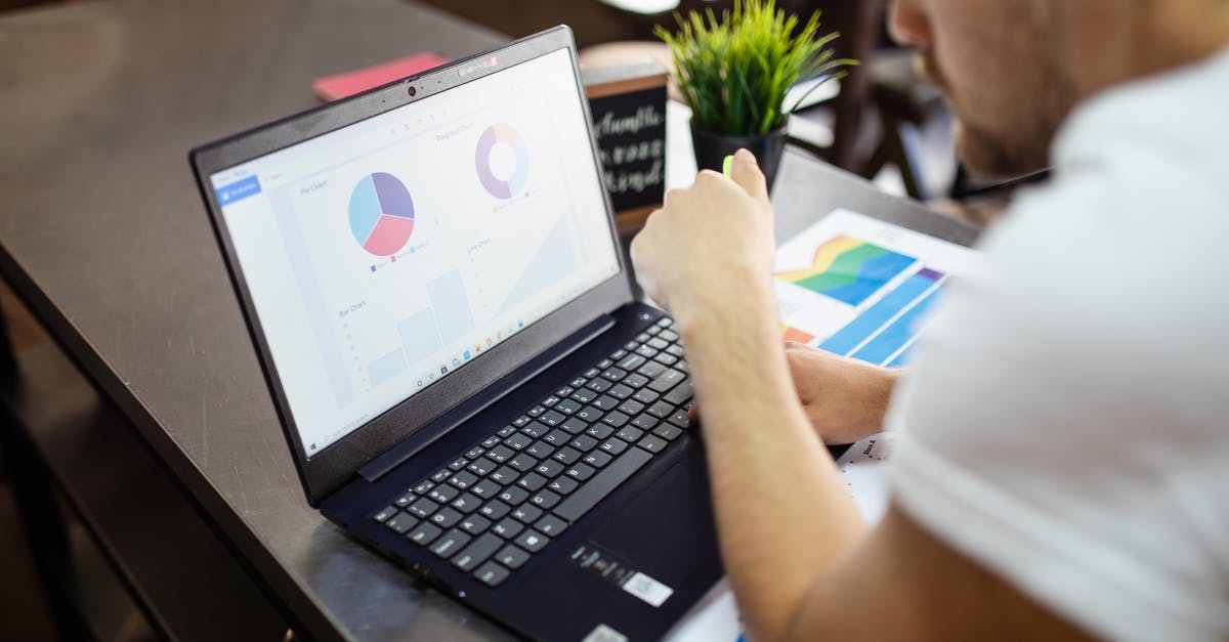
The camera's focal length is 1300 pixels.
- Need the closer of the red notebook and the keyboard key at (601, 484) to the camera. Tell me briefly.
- That would be the keyboard key.
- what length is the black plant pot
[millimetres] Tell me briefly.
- I'd guess 77 mm.
